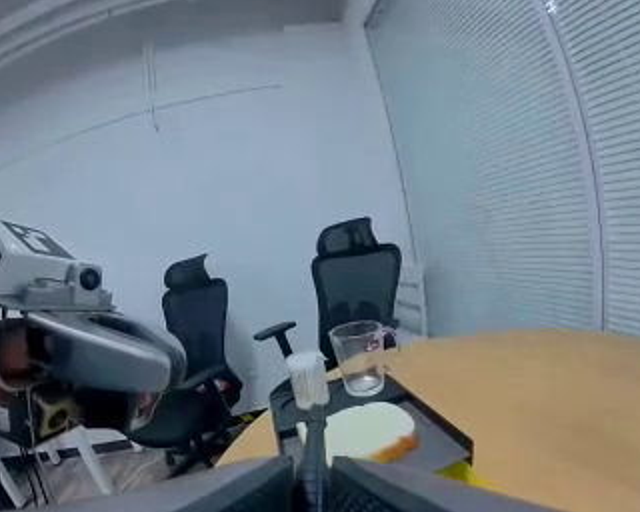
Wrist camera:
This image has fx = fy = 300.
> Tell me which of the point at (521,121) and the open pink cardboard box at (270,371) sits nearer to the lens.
Not in the image
> Quick one: how much further out is the point at (167,235) than the handle at (311,501) in metres? Round it.
1.6
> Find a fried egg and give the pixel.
Fried egg not found
